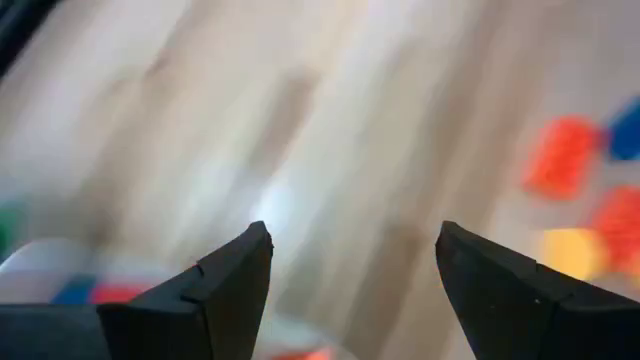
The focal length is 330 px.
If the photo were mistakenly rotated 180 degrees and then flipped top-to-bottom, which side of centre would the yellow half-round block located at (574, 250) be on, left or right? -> left
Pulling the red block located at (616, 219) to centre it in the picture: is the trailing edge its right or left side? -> right
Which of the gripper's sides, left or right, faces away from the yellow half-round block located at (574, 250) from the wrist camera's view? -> left
